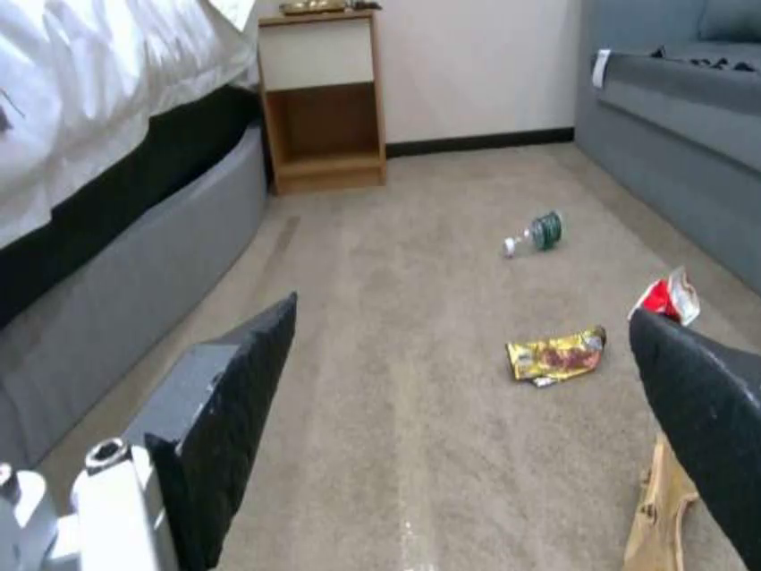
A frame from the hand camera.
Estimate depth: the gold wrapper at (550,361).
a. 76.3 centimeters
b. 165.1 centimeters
a.
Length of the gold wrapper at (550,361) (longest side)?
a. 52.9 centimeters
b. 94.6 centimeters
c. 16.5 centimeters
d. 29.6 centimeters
c.
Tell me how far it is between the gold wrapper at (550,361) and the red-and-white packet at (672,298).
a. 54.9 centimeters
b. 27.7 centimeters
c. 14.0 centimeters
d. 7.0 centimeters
b.
